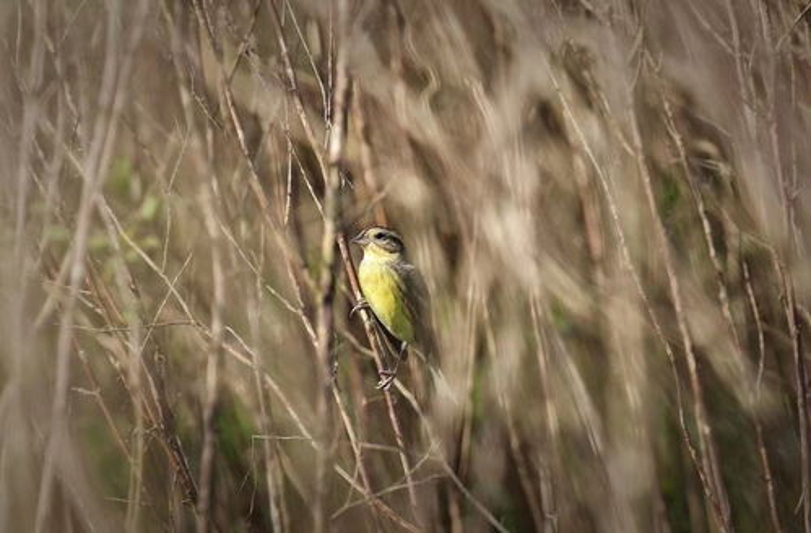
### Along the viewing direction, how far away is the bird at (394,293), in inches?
about 39.3 in

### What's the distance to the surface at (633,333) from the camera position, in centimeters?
about 86.1 cm

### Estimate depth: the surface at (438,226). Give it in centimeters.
about 93.5 cm

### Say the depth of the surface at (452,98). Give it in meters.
about 0.949 m

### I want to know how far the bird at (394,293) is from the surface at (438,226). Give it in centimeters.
about 8.4 cm

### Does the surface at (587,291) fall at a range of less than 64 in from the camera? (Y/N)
Y

